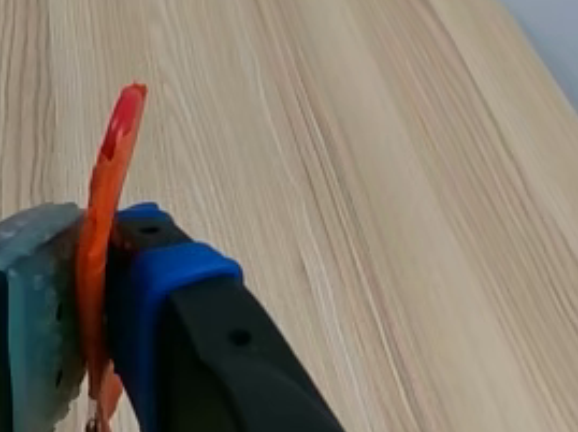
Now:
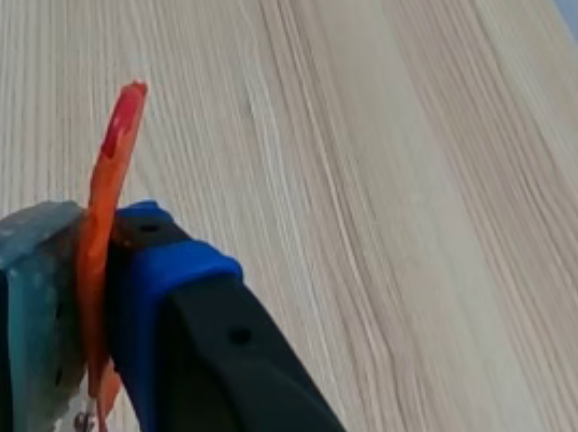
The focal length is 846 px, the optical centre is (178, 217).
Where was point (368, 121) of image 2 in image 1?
[408, 262]
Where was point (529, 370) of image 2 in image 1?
out of view
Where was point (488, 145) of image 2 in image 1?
[520, 265]
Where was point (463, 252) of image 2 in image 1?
[502, 374]
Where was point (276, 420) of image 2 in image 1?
on the gripper
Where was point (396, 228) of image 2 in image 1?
[440, 361]
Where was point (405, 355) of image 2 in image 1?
out of view
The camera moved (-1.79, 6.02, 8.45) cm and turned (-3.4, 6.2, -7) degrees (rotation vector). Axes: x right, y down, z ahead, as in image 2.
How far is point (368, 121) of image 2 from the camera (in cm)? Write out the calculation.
In image 1: (408, 262)
Lens distortion: small
Corrected for the turn = (408, 262) rotated by (3.4, -6.2, 7) degrees = (308, 233)
Parallax in y = 233 - 121 = 112 px
Pixels from centre = 233 - 217 = 16 px
Depth = (focal length * move down - pixels from centre * move ahead) / parallax = (846 * 6.02 - 16 * 8.45) / 112 = (5092.92 - 135.2) / 112 = 4957.72 / 112 = 44.3 cm
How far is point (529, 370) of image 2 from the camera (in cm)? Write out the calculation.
In image 1: out of view, so can't triangulate
Estimated depth: about 37.2 cm
